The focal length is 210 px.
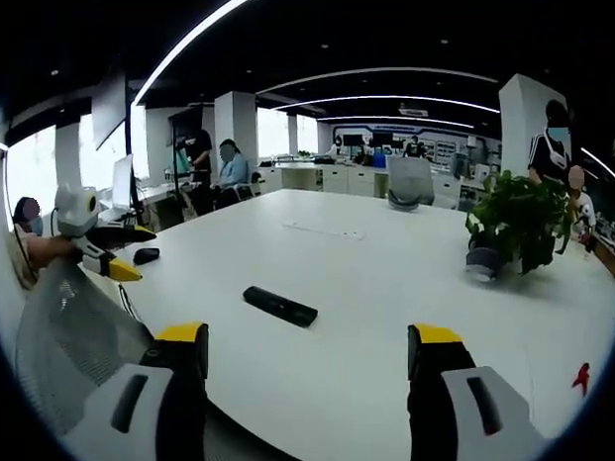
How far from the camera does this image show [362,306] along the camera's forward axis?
0.364m

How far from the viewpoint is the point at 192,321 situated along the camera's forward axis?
32.3cm

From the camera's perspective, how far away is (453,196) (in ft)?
6.872

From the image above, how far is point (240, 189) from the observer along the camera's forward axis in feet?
7.527

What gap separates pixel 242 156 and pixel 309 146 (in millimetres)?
3835

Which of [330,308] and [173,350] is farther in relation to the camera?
[330,308]

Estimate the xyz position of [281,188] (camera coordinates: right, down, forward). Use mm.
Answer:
(-438, -716, 3484)

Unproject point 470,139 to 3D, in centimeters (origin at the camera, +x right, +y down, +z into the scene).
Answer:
(411.5, -230.7, 368.5)

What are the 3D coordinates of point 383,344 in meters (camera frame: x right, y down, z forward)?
(0.119, 0.178, 0.274)

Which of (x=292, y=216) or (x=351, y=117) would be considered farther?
(x=351, y=117)

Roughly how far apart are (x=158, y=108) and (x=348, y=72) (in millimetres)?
4245

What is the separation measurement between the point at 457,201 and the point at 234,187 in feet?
8.640

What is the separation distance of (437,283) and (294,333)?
1.097 ft

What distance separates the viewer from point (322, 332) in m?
0.311

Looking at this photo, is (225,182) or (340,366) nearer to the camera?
(340,366)

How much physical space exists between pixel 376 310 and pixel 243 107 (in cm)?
482.5

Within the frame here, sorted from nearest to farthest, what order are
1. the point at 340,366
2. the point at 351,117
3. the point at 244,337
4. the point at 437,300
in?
the point at 340,366 → the point at 244,337 → the point at 437,300 → the point at 351,117

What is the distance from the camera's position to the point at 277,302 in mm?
365

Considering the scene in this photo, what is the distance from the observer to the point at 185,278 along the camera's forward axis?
1.489ft

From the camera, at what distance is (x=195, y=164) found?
2.029 meters

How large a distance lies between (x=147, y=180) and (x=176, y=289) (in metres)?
4.674

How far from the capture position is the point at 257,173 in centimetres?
336.3

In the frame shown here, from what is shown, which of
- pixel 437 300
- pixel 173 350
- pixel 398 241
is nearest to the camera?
pixel 173 350
